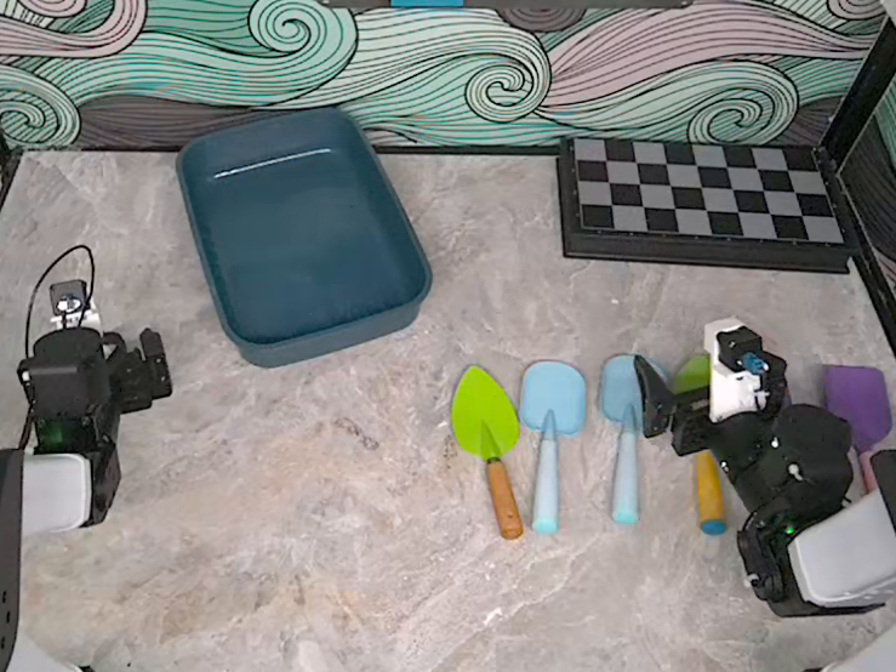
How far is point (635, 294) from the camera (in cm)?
108.1
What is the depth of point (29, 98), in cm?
121.1
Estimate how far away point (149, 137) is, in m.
1.27
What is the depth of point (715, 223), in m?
1.10
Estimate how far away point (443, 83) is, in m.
1.20
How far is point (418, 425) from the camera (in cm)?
96.7
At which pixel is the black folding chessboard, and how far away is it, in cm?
(685, 203), 112.5 cm
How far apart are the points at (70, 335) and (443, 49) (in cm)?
61.2
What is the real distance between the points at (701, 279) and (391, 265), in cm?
38.7
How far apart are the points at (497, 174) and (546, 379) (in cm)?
32.9
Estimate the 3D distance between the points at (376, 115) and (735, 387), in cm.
61.4
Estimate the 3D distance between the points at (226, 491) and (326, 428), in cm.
12.5
